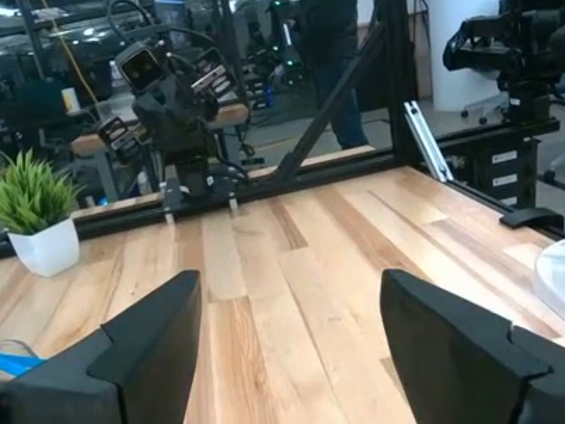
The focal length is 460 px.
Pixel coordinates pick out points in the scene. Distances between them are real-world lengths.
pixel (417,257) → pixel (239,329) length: 20.9 cm
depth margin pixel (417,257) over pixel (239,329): 6.8 cm
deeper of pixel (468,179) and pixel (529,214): pixel (468,179)
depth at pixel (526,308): 39.4 cm
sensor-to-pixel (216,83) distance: 57.4 cm
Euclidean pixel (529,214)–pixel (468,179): 31.3 cm
